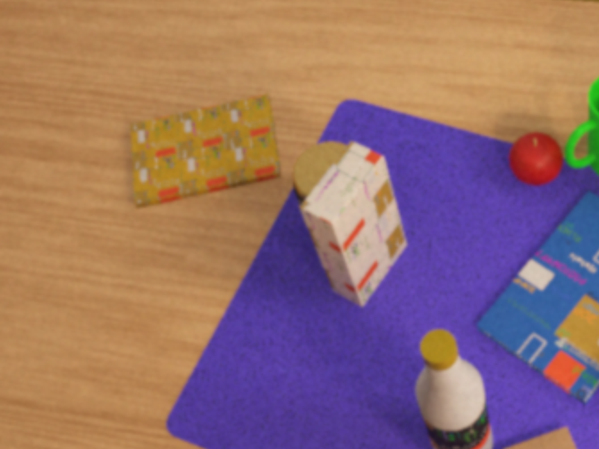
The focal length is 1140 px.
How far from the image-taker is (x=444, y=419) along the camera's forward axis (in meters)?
0.999

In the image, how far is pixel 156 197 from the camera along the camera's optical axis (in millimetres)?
1346

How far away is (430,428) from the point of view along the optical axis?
104.2 centimetres

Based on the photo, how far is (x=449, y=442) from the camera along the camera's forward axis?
1.048 meters

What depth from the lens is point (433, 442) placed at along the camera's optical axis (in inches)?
42.48

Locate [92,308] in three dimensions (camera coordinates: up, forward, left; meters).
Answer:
(-0.092, 1.300, 0.226)

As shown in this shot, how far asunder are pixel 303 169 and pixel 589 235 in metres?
0.314

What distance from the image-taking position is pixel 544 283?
1184 millimetres

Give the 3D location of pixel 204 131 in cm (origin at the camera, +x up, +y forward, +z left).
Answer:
(11.1, 138.0, 11.2)

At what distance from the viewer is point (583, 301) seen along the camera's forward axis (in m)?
1.164

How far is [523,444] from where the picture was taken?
108.5 cm

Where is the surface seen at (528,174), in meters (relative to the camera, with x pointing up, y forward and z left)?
(0.054, 1.222, -0.248)

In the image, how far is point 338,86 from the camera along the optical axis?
4.549 ft
